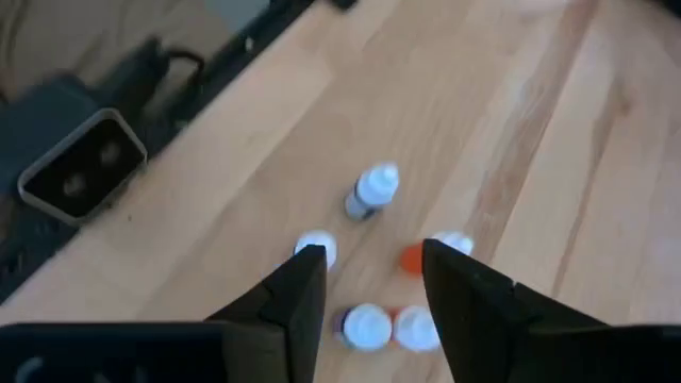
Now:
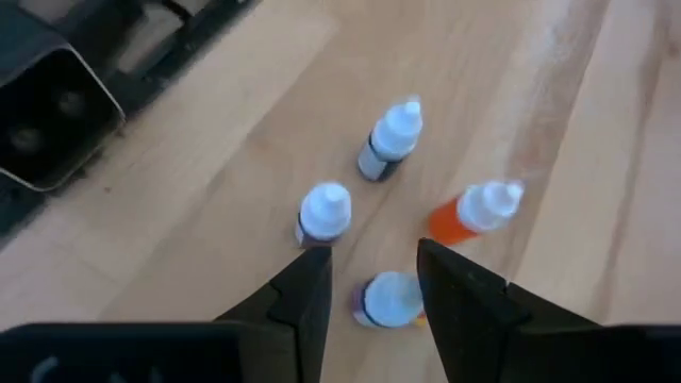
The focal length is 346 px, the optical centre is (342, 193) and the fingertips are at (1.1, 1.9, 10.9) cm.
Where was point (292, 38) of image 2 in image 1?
[292, 87]
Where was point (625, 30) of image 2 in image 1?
[586, 86]
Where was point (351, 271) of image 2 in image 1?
[335, 297]
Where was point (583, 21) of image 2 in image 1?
[551, 78]
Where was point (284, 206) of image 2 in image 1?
[280, 242]
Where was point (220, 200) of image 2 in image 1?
[226, 234]
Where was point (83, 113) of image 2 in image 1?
[117, 160]
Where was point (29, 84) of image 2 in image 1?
[83, 144]
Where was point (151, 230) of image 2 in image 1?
[167, 256]
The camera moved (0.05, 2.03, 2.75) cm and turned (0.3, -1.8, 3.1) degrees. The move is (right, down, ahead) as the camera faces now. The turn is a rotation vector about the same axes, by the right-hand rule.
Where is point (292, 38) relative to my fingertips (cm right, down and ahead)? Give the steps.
In image 1: (292, 87)
Lens distortion: small
With the camera's turn undone = (292, 87) rotated by (-0.3, 1.8, -3.1) degrees = (298, 92)
Disparity in y = 92 − 38 = 54 px
Pixels from centre = 92 − 193 = -101 px
Depth = (focal length × move down − pixels from centre × move ahead) / disparity = (346 × 2.03 − (-101) × 2.75) / 54 = (702.38 − (-277.75)) / 54 = 980.13 / 54 = 18.2 cm
Right of the camera = (x − centre x) × depth / focal length = (292 − 342) × 18.2 / 346 = -2.6 cm
Down from the camera = (y − centre y) × depth / focal length = (38 − 193) × 18.2 / 346 = -8.2 cm
From the fingertips = (right, down, depth) − fingertips = (-2.6, -8.2, 18.2) − (1.1, 1.9, 10.9) = (-3.7, -10.1, 7.3) cm
Would the fingertips close on that exact spot? no
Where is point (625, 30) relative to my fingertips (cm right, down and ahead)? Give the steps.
In image 1: (586, 86)
Lens distortion: small
With the camera's turn undone = (586, 86) rotated by (-0.3, 1.8, -3.1) degrees = (596, 72)
Disparity in y = 72 − 30 = 42 px
Pixels from centre = 72 − 193 = -121 px
Depth = (focal length × move down − pixels from centre × move ahead) / disparity = (346 × 2.03 − (-121) × 2.75) / 42 = (702.38 − (-332.75)) / 42 = 1035.13 / 42 = 24.6 cm
Right of the camera ≈ 20.3 cm
Down from the camera ≈ -11.8 cm
From the fingertips = (right, down, depth) − fingertips = (20.3, -11.8, 24.6) − (1.1, 1.9, 10.9) = (19.2, -13.7, 13.7) cm
Would the fingertips close on that exact spot? no
